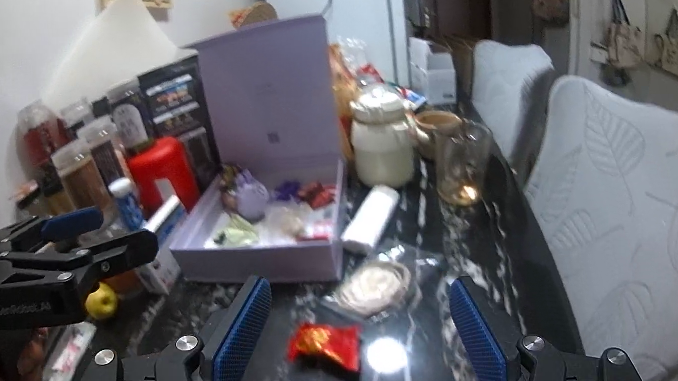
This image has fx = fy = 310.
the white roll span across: 5cm
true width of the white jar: 10cm
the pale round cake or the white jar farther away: the white jar
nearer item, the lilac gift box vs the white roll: the lilac gift box
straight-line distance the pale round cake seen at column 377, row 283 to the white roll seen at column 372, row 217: 12cm
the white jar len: 16cm
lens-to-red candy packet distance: 26cm
